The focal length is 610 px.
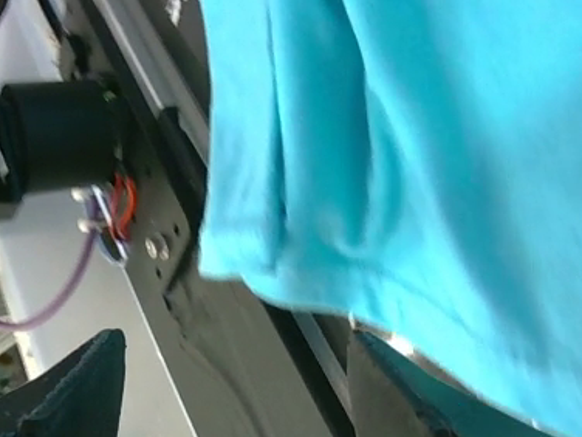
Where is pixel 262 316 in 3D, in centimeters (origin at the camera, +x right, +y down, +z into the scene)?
(-1.3, 4.4, 27.0)

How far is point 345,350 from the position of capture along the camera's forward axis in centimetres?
24.0

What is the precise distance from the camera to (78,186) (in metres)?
0.344

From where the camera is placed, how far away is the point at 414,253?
0.193 meters

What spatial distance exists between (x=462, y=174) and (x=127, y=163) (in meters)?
0.221

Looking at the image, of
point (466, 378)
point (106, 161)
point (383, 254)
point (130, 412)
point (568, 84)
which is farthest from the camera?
point (130, 412)

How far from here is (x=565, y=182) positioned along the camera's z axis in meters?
0.153

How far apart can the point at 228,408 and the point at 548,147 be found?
213 mm

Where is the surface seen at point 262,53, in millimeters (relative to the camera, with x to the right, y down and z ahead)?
(-10, -54, 203)

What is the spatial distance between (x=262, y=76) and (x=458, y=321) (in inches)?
3.87

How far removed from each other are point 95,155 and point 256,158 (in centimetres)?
17.3

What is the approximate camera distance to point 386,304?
0.665ft

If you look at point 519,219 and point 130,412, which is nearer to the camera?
point 519,219

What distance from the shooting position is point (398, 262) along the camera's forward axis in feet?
0.650

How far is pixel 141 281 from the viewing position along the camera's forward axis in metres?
0.373

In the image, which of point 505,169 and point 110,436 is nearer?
point 110,436

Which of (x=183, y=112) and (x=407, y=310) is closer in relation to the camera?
(x=407, y=310)

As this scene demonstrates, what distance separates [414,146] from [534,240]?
41 mm

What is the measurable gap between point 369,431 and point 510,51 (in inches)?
3.97

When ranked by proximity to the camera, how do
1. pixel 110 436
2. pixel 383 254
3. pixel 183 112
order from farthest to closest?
pixel 183 112
pixel 383 254
pixel 110 436

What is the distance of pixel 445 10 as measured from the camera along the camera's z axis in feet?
0.568

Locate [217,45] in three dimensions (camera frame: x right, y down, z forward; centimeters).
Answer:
(-2.9, -6.7, 24.0)

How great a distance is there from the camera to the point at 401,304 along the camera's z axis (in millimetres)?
198
